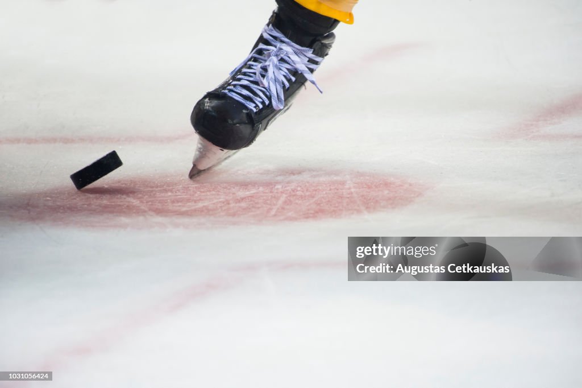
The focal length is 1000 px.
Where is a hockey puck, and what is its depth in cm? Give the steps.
Pixel: (96, 170)
Opposite edges: (73, 184), (119, 157)
Span in pixels = sqrt((119 - 73)^2 + (184 - 157)^2) = 53 px
Physical span ≈ 7.5 cm
Distance = focal length * physical span / span in pixels = 1000 * 7.5 / 53 = 141.5 cm
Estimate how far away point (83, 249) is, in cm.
124.2
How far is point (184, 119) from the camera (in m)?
1.77
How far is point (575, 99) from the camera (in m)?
1.81
